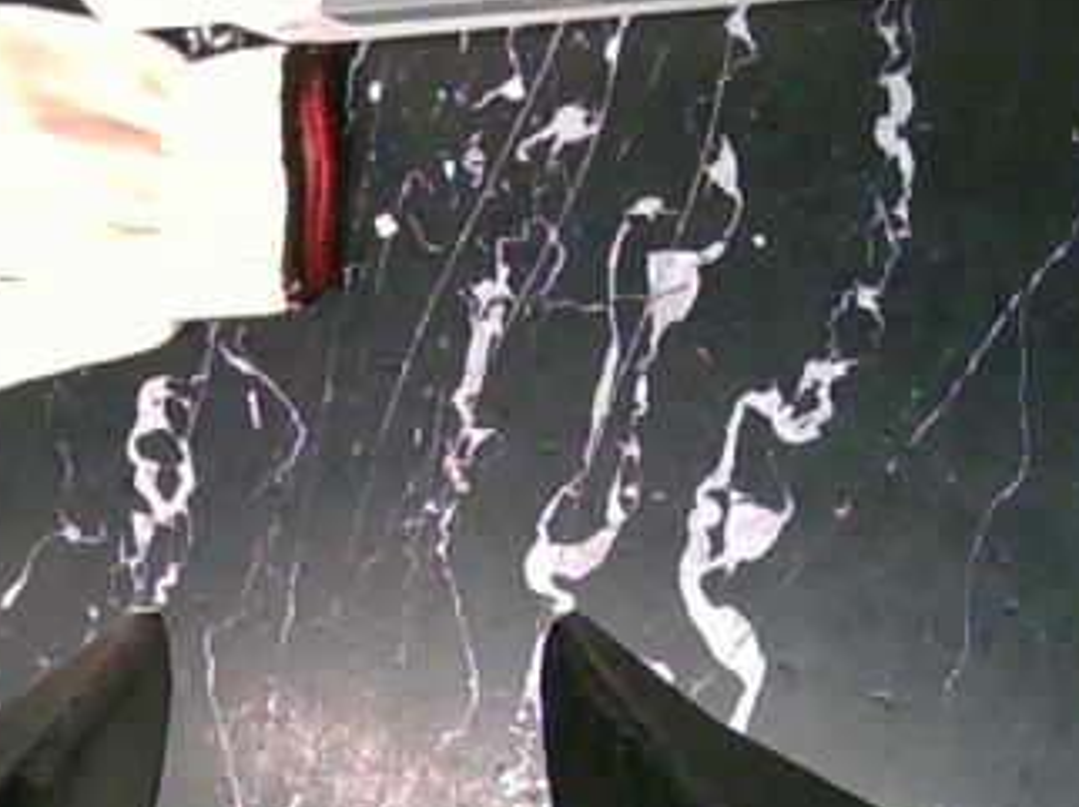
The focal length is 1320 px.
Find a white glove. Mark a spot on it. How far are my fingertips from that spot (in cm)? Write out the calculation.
Where the fingertips would meet: pixel (355, 643), depth ≈ 14.9 cm
White glove: pixel (125, 189), depth ≈ 37.4 cm
Ahead = object depth - fingertip depth = 37.4 - 14.9 = 22.5 cm
Right of the fingertips ≈ -6.9 cm
Down from the fingertips ≈ -10.0 cm
Straight-line distance = √(ahead² + right² + down²) = √(22.5² + (-6.9)² + (-10.0)²) = 25.6 cm
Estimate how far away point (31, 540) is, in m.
0.418
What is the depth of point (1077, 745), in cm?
28.5
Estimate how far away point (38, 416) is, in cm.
41.4
